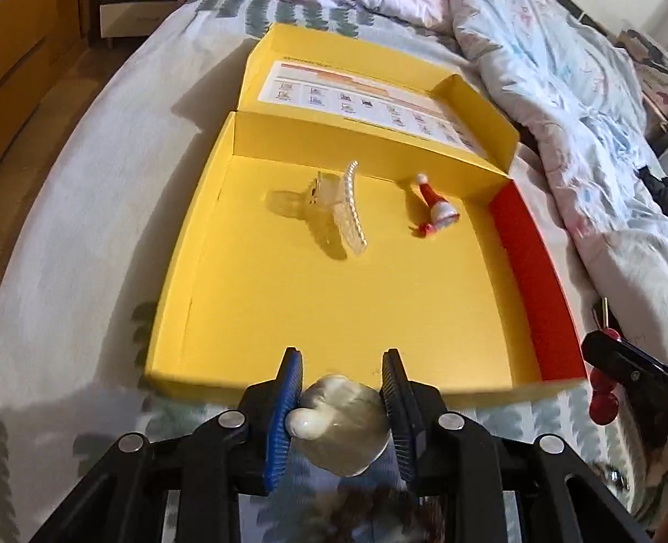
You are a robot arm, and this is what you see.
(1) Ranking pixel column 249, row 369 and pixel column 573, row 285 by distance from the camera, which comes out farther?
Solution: pixel column 573, row 285
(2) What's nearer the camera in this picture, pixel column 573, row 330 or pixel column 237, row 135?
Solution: pixel column 573, row 330
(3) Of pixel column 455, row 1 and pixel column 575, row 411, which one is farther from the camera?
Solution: pixel column 455, row 1
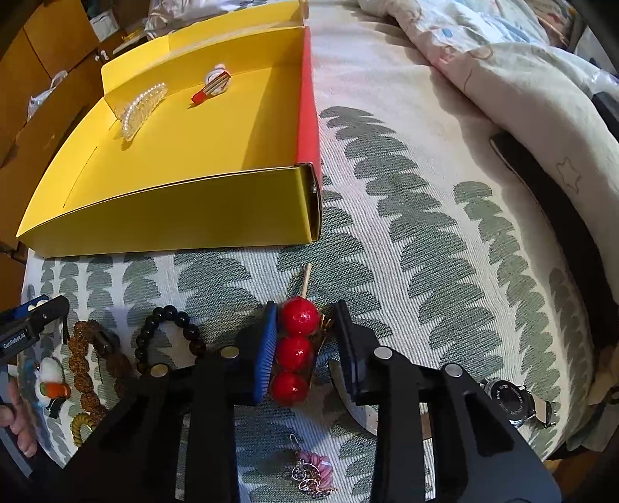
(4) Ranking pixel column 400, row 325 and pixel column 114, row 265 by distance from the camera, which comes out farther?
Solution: pixel column 114, row 265
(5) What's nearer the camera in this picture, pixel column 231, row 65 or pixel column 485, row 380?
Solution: pixel column 485, row 380
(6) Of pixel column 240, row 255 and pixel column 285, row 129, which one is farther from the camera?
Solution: pixel column 285, row 129
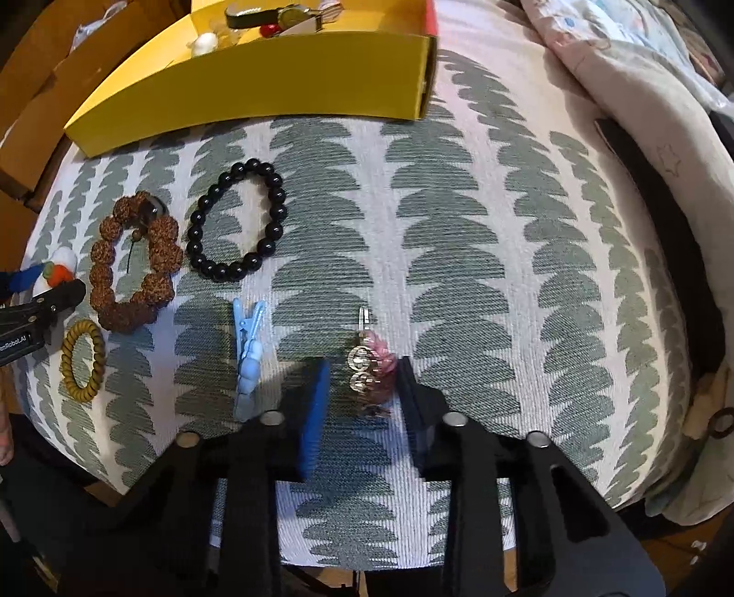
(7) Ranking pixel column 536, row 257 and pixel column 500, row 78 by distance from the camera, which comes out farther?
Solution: pixel column 500, row 78
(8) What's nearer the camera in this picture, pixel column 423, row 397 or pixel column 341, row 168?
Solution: pixel column 423, row 397
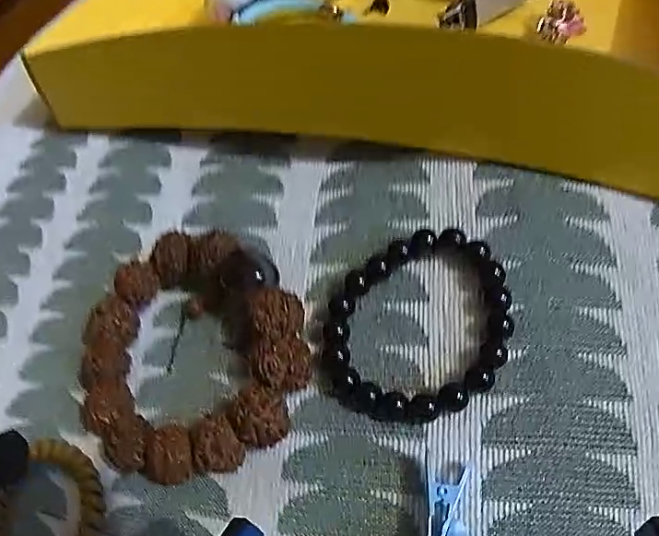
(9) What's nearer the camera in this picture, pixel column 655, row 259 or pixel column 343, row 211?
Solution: pixel column 655, row 259
